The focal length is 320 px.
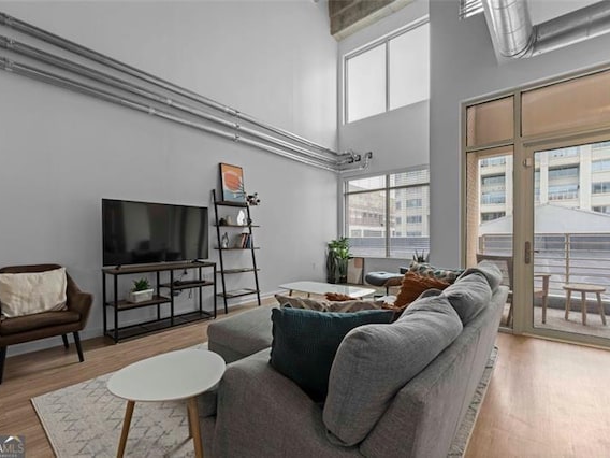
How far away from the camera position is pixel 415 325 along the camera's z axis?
1177 mm

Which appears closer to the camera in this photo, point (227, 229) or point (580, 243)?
point (580, 243)

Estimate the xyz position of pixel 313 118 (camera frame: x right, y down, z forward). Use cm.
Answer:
(17, -227, 656)

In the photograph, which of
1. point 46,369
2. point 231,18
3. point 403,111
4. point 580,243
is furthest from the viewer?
point 403,111

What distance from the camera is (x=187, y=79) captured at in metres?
4.42

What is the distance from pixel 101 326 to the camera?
359 centimetres

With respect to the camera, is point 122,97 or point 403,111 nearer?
point 122,97

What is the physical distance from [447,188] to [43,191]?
4717 mm

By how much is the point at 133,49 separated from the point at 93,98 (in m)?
0.85

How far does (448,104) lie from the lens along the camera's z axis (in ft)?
14.2

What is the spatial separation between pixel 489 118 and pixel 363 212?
3428 mm

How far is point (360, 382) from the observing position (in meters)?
1.00

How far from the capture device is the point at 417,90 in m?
6.34

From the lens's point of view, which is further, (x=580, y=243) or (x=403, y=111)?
(x=403, y=111)

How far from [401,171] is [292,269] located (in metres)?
2.96

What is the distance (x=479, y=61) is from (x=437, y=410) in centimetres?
447

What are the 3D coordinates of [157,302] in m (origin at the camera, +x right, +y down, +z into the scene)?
(-1.67, 0.83, 3.57)

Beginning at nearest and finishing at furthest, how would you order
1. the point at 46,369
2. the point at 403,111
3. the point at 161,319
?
the point at 46,369 → the point at 161,319 → the point at 403,111

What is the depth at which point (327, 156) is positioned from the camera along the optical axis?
22.6ft

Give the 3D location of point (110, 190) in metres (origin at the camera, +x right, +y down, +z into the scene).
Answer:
(-2.25, -0.44, 3.64)

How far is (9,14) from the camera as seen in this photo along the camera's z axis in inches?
117

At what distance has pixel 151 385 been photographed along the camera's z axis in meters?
1.34

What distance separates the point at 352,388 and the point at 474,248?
3.79 m
